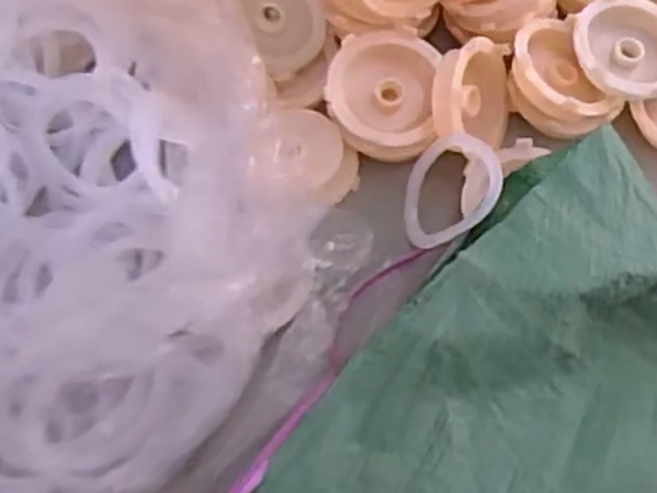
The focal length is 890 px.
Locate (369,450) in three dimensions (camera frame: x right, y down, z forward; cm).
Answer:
(1.8, 8.0, 36.0)

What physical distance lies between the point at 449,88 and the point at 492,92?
0.043 m

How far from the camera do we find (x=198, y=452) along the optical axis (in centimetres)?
37.4

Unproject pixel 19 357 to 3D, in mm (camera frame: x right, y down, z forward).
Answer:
(-122, 44, 402)

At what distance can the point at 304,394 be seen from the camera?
0.371 meters

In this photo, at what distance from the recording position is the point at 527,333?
0.348m

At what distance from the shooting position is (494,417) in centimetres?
36.3

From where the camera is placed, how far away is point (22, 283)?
0.417 metres

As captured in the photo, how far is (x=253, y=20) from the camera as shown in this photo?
0.445 meters

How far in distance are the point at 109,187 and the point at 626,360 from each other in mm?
244

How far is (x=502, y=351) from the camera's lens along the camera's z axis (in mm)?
356

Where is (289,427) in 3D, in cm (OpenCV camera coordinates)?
(-1.3, 7.1, 36.6)

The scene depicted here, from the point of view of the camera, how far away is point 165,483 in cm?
37.2

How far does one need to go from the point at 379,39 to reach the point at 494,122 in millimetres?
69

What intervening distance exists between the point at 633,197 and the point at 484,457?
0.123 meters

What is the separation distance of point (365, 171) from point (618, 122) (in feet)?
0.415

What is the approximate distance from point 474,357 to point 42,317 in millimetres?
181

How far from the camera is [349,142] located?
423 millimetres
